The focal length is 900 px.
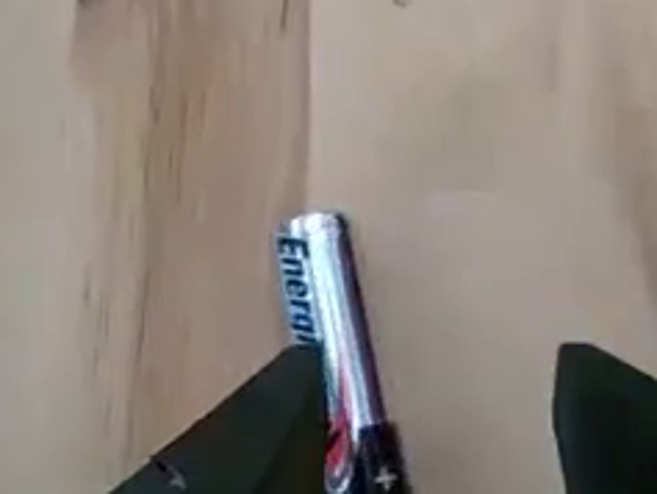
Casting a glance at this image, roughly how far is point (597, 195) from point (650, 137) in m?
0.01

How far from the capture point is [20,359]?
145mm

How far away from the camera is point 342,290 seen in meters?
0.15

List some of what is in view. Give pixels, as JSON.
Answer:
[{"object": "battery", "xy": [345, 376]}]

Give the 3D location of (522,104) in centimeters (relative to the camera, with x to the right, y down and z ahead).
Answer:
(3.5, -2.6, 15.9)

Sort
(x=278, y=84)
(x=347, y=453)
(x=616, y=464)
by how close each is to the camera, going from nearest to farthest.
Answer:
(x=616, y=464), (x=347, y=453), (x=278, y=84)

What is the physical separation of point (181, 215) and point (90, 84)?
0.099 ft

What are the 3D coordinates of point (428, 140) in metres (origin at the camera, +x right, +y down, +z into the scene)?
(0.018, -0.019, 0.157)

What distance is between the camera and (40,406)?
143 millimetres

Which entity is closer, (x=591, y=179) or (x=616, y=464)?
(x=616, y=464)

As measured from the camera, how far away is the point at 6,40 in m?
0.16

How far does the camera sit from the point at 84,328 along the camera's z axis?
0.482 ft

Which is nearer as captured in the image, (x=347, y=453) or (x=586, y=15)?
(x=347, y=453)

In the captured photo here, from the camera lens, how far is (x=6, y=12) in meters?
0.17

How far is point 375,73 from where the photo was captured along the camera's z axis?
0.527 feet

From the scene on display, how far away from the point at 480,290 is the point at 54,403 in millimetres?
71

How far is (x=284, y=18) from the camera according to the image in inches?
6.46
